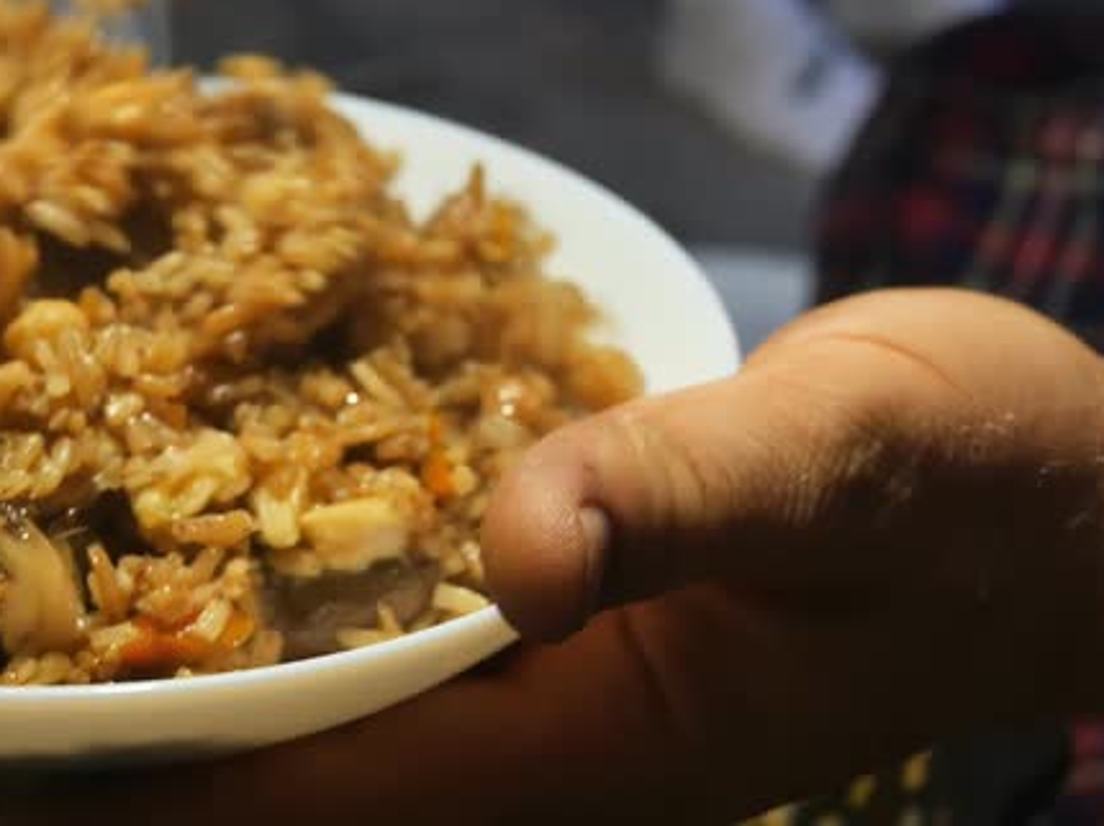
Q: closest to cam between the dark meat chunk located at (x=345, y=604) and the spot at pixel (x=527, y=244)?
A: the dark meat chunk located at (x=345, y=604)
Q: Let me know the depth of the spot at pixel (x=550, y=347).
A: 37.9 cm
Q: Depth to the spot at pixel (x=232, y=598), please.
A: 31.6 cm
